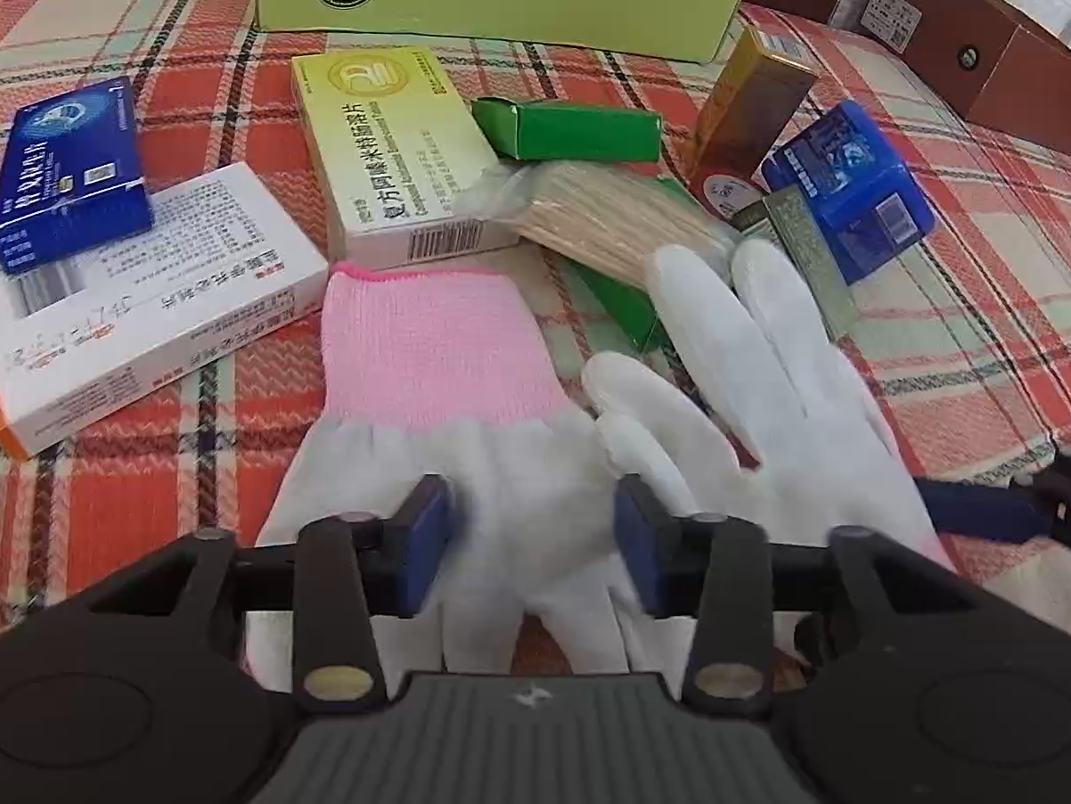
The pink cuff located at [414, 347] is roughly 7 cm across.
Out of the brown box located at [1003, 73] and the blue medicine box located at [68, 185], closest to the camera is the blue medicine box.
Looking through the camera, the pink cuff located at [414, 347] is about 20 cm away.
